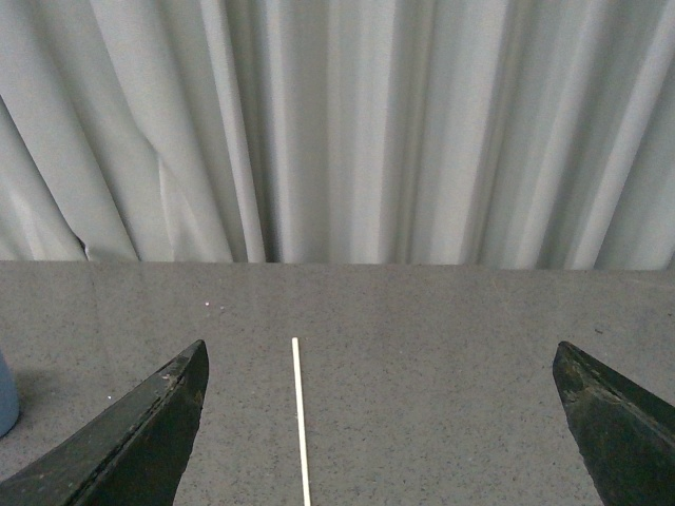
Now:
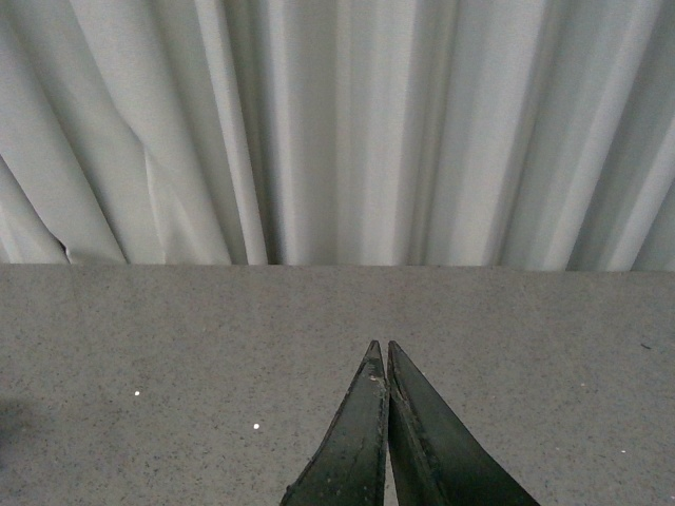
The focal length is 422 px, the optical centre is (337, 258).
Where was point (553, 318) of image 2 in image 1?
[519, 308]
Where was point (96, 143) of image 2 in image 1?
[116, 153]
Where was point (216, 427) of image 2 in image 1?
[218, 393]
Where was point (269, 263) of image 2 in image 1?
[267, 260]
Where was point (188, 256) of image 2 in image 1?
[194, 254]
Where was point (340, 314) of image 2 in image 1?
[329, 304]
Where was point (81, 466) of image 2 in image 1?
hidden
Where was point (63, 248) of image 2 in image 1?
[83, 247]
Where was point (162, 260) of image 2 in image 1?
[171, 258]
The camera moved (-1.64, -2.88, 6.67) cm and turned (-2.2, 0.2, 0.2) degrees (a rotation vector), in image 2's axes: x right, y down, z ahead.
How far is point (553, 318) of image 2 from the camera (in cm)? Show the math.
Match in image 1: (519, 308)
Lens distortion: small
With the camera's turn undone = (519, 308) rotated by (2.2, -0.2, -0.2) degrees = (517, 291)
Disparity in x = 517 - 553 = -36 px
Pixels from centre = 517 - 337 = 180 px
Depth = (focal length · move right - pixels from centre · move ahead) / disparity = (422 · (-1.64) - 180 · 6.67) / (-36) = (-692.08 - 1200.6) / (-36) = -1892.68 / (-36) = 52.6 cm
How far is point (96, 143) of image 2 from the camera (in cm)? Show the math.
Match in image 1: (116, 153)
Lens distortion: small
With the camera's turn undone = (116, 153) rotated by (2.2, -0.2, -0.2) degrees = (111, 136)
Disparity in x = 111 - 96 = 15 px
Pixels from centre = 111 - 337 = -226 px
Depth = (focal length · move right - pixels from centre · move ahead) / disparity = (422 · (-1.64) - (-226) · 6.67) / 15 = (-692.08 - (-1507.42)) / 15 = 815.34 / 15 = 54.4 cm
